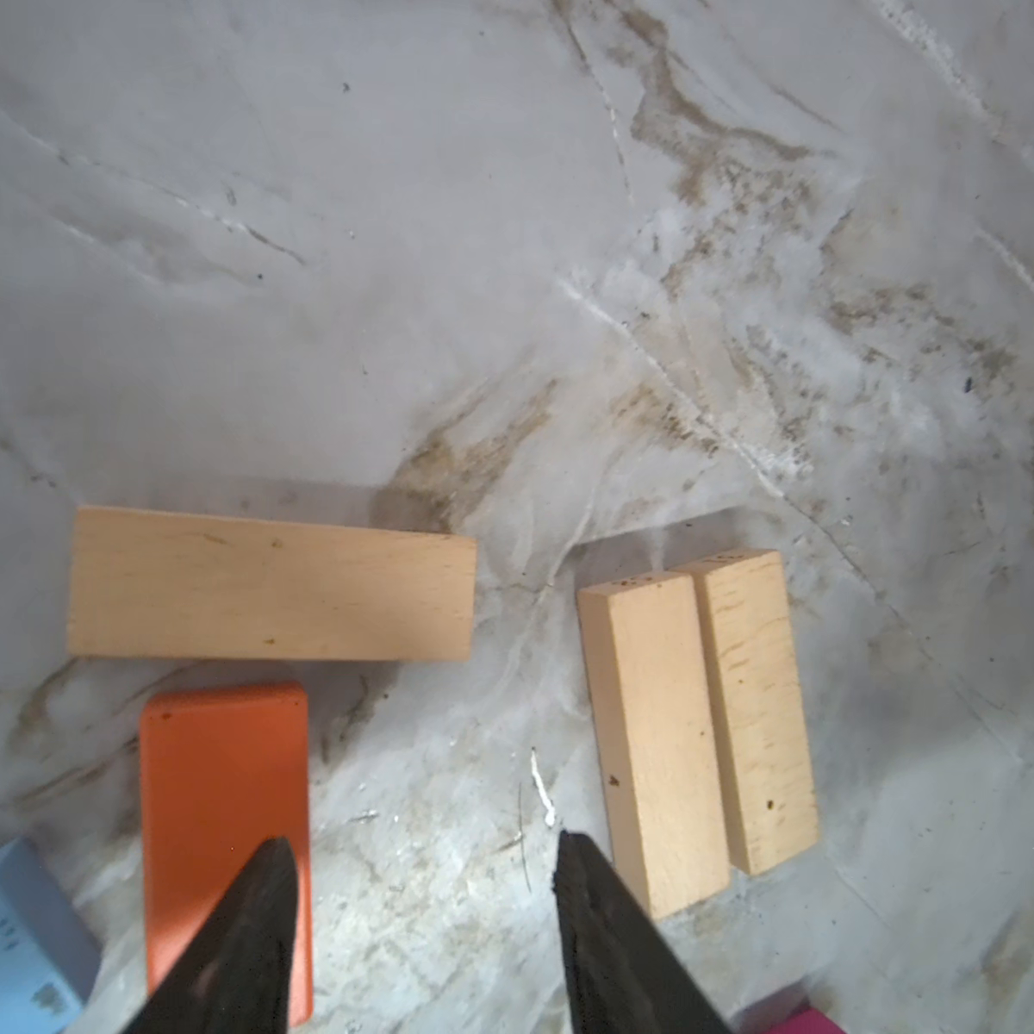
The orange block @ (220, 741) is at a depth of 108 mm.
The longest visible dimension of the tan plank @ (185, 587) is 75 mm.
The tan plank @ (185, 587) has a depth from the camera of 106 mm.
